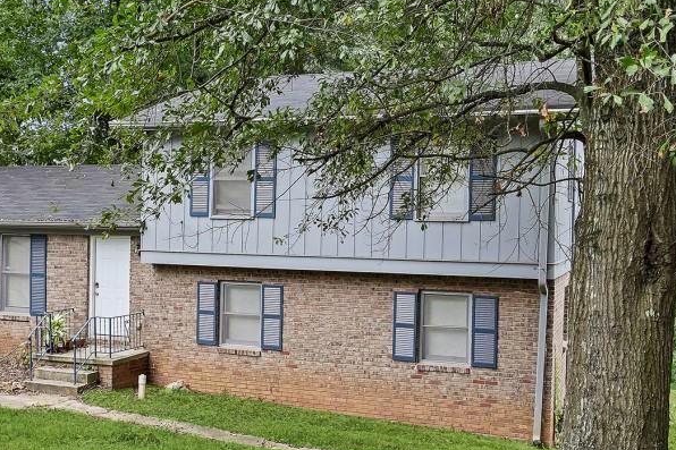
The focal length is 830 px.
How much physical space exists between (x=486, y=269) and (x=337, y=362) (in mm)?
2856

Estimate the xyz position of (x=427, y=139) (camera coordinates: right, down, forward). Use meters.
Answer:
(0.88, -0.85, 8.31)

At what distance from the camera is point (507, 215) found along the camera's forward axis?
12.1 metres

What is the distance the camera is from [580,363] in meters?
6.82

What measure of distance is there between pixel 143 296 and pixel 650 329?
1008 centimetres

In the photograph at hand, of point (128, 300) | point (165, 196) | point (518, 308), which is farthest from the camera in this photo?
point (128, 300)

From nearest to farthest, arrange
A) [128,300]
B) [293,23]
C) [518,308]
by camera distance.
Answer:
[293,23] < [518,308] < [128,300]

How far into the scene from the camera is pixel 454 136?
27.9ft

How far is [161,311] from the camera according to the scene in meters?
14.6

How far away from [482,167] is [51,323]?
8.25 meters

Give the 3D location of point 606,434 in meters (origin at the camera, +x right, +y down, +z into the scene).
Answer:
(2.05, 1.61, 6.65)

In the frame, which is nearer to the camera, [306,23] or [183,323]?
[306,23]

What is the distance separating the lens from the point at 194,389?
562 inches

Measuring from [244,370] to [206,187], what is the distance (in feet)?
10.3

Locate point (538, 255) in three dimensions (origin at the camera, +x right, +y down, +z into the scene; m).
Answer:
(2.81, 0.43, 12.02)

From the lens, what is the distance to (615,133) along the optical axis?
6.70 m

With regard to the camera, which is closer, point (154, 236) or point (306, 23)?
point (306, 23)

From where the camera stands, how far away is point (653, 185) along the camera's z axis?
6.65 m

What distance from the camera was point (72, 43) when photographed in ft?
64.7

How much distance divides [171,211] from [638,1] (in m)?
9.85

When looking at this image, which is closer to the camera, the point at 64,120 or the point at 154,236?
the point at 64,120

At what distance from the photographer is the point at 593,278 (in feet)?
22.2

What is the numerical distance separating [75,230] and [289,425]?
19.6 ft
